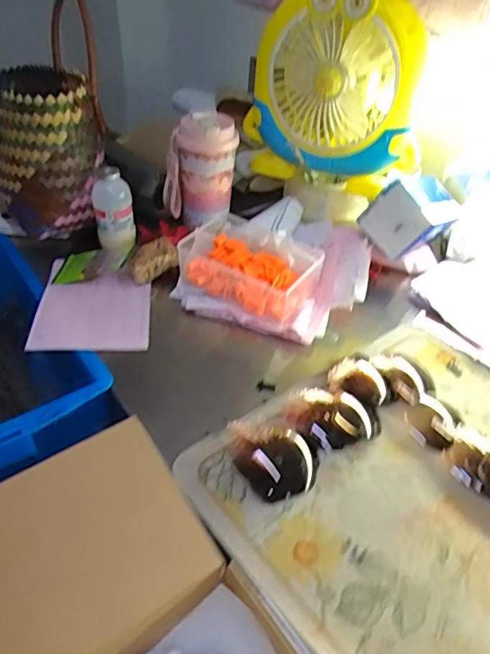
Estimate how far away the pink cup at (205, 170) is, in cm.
75.8
